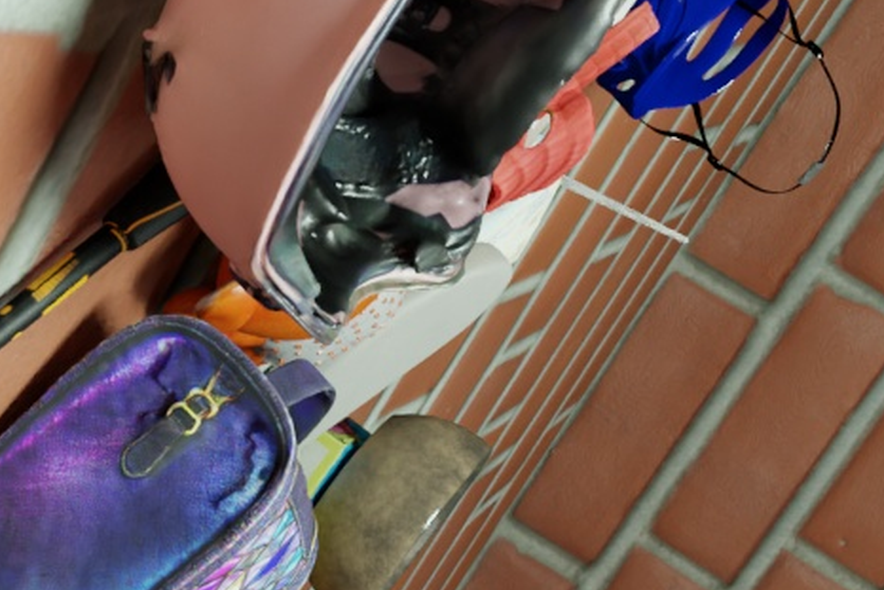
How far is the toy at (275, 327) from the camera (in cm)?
95.3
